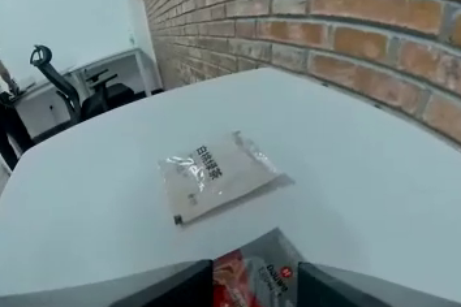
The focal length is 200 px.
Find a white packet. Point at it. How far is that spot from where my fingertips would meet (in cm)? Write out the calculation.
Where the fingertips would meet: at (243, 263), depth ≈ 10.7 cm
White packet: at (203, 178), depth ≈ 17.2 cm
Ahead = object depth - fingertip depth = 17.2 - 10.7 = 6.5 cm
Right of the fingertips ≈ -4.0 cm
Down from the fingertips ≈ -4.6 cm
Total distance = sqrt(ahead^2 + right^2 + down^2) = sqrt(6.5^2 + (-4.0)^2 + (-4.6)^2) = 8.9 cm
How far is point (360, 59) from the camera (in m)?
0.269
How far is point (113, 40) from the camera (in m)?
1.736
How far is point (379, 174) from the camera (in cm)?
18.1
